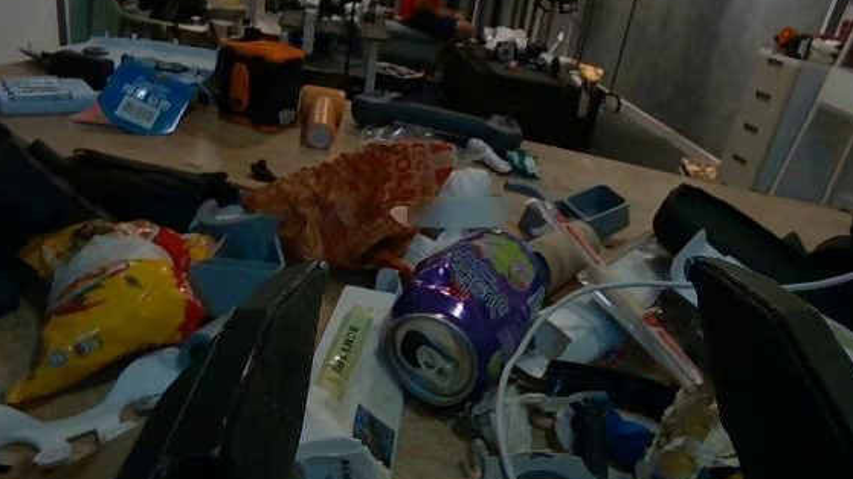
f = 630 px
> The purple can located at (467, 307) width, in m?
0.067 metres
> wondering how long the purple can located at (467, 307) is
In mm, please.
108 millimetres
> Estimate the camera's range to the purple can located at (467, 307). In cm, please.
32.2 centimetres
